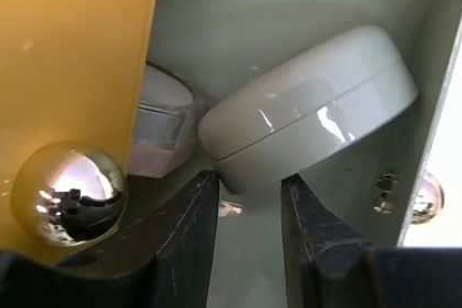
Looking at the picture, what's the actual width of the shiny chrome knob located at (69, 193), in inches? approx. 0.9 inches
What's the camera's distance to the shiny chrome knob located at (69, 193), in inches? approx. 3.8 inches
